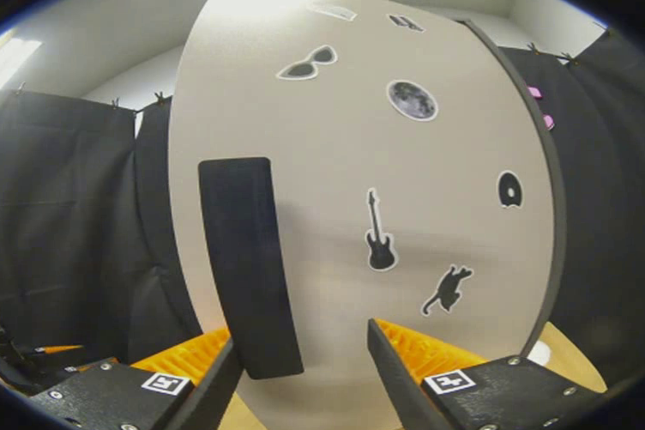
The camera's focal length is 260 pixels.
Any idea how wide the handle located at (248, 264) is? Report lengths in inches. approximately 1.3 in
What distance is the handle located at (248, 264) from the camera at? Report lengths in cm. approximately 11.5 cm
